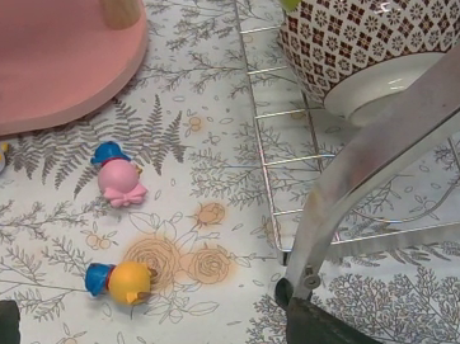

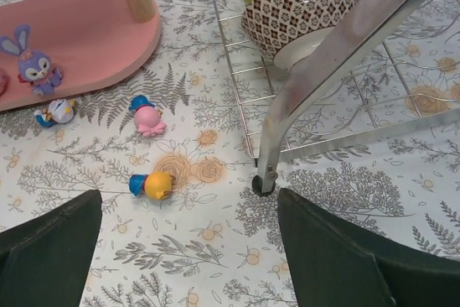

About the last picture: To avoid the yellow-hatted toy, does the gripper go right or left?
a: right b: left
a: right
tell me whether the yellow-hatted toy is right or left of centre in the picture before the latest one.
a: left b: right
a: left
